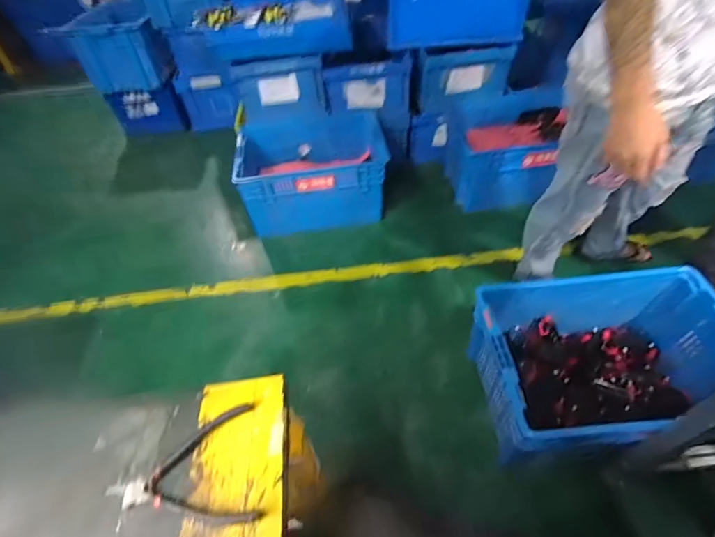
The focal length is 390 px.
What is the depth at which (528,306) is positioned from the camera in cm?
110.8

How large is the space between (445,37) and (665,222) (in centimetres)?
117.9

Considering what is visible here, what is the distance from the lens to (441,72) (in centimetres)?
160.4

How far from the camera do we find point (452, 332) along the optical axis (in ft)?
4.274

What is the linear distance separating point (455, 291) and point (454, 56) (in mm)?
952

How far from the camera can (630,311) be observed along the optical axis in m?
1.100

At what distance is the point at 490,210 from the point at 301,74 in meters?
0.934

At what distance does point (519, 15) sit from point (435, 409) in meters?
1.476

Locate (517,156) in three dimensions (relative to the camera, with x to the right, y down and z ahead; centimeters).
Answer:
(57.3, -40.1, 139.6)

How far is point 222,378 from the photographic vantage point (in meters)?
1.171

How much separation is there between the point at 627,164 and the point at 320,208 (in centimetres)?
102.4

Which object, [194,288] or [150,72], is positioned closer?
[194,288]

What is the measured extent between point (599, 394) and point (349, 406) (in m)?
0.677

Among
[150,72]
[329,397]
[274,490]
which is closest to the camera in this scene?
[274,490]

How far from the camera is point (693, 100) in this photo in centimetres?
72.1

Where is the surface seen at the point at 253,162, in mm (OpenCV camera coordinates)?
(-438, -444, 1639)

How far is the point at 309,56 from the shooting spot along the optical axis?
1520 millimetres

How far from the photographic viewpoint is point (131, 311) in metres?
1.456

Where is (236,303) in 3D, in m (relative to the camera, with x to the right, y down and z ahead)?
(-0.434, 0.126, 1.399)

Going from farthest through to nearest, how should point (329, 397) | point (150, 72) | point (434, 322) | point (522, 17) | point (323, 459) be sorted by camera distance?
point (150, 72), point (522, 17), point (434, 322), point (329, 397), point (323, 459)

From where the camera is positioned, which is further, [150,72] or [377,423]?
[150,72]

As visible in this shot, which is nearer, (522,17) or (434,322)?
(434,322)

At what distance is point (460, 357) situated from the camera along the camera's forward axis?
1265 mm
